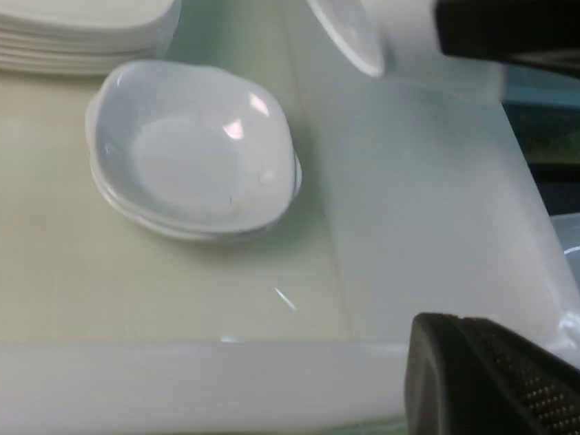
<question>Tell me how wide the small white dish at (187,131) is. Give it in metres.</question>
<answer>0.125 m</answer>
